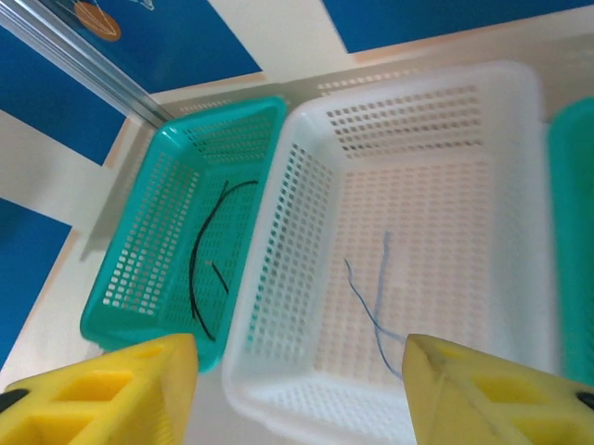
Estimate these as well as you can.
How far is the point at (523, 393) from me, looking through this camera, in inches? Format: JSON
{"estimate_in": 3}
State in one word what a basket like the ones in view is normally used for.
Storage
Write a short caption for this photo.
Plastic baskets holding loose cables
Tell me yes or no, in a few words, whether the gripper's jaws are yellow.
Yes, they are yellow.
